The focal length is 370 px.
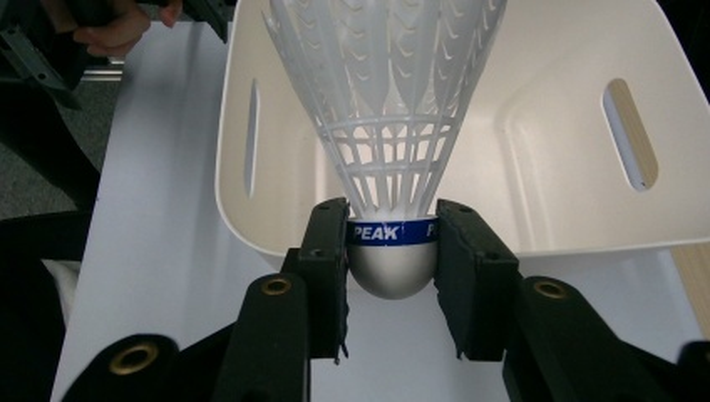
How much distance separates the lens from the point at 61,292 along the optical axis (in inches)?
14.80

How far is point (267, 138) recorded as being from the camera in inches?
10.24

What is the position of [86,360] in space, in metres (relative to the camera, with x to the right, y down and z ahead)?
(-0.201, 0.120, 0.271)

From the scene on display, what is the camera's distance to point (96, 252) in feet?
0.99

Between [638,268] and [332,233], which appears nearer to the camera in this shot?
[332,233]

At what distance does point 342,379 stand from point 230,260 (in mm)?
130

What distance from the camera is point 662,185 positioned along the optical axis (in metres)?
0.22

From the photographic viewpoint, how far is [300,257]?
7.5cm

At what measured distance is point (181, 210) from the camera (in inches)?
12.48

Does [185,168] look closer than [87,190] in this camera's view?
Yes

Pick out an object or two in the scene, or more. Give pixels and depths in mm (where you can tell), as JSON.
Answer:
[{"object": "white bin", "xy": [553, 151], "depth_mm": 316}, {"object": "white plastic shuttlecock", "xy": [385, 126]}]

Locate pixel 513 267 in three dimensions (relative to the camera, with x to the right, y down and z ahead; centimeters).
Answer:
(3.1, 1.3, 7.1)

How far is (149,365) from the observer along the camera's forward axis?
0.05 meters

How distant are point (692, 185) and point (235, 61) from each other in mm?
265

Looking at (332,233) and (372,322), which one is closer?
(332,233)

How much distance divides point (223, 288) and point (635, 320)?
0.34 m

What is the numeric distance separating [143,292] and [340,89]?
11.51 inches

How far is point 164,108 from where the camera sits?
35.2 centimetres
